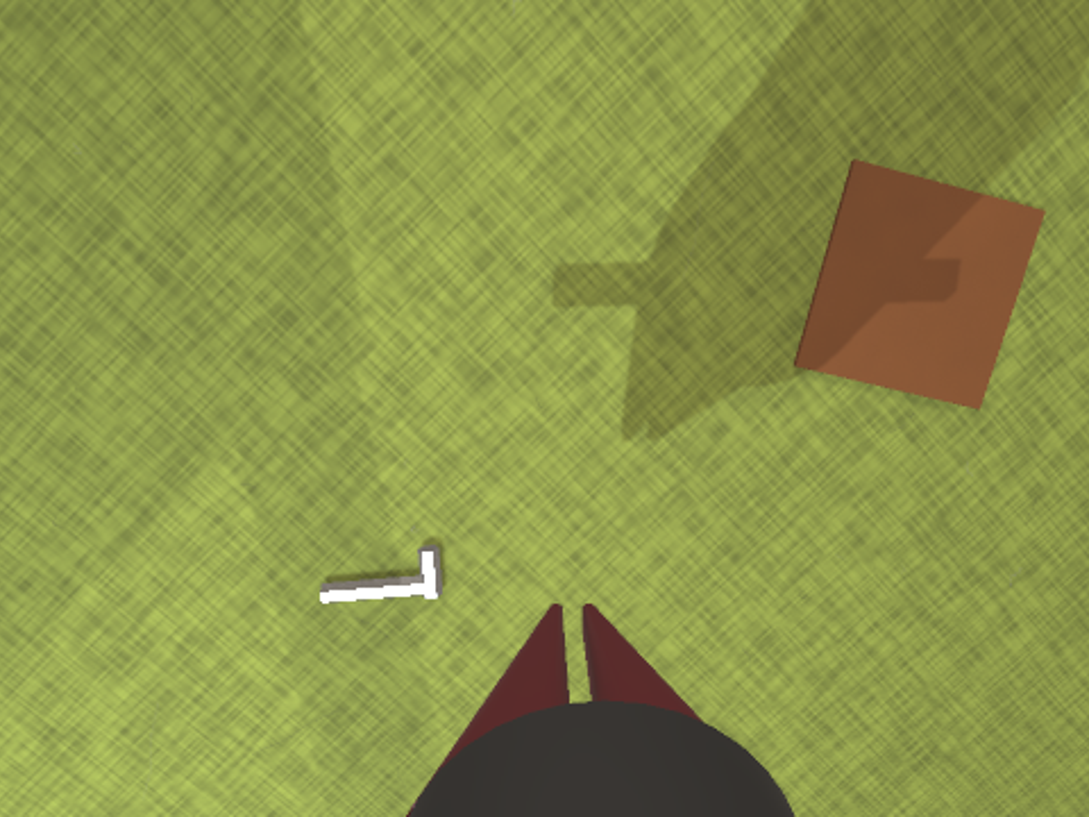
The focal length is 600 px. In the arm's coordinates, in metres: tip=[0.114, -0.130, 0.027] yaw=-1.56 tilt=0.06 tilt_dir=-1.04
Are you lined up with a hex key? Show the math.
Hex key: pixel (391, 586)
Where the gripper would land: (553, 530)
Gap right in the picture: about -0.064 m
Gap up in the picture: about -0.019 m
Picture right, in the arm's axes = (cos(yaw), sin(yaw)) = (cos(-1.56), sin(-1.56)) = (0.011, -1.000)
Picture up, in the arm's axes = (-sin(yaw), cos(yaw)) = (1.000, 0.011)
Move = gap right * picture right + gap up * picture up = -0.064 * (0.011, -1.000) + (-0.019) * (1.000, 0.011) = (-0.020, 0.064) m
Goal = tip + move = (0.114, -0.130) + (-0.020, 0.064) = (0.094, -0.066) m
Length of the move = sqrt((-0.020)^2 + 0.064^2) = 0.067 m
Lined up (within 0.02 m)? 0.067 >= 0.02, so no
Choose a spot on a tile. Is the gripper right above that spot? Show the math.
Tile: pixel (917, 284)
Where the gripper would land: (553, 530)
Gap right in the picture: about 0.142 m
Gap up in the picture: about 0.099 m
Picture right, in the arm's axes = (cos(yaw), sin(yaw)) = (cos(-1.56), sin(-1.56)) = (0.011, -1.000)
Picture up, in the arm's axes = (-sin(yaw), cos(yaw)) = (1.000, 0.011)
Move = gap right * picture right + gap up * picture up = 0.142 * (0.011, -1.000) + 0.099 * (1.000, 0.011) = (0.101, -0.141) m
Goal = tip + move = (0.114, -0.130) + (0.101, -0.141) = (0.215, -0.271) m
Length of the move = sqrt(0.101^2 + (-0.141)^2) = 0.173 m
Lined up (within 0.02 m)? 0.173 >= 0.02, so no
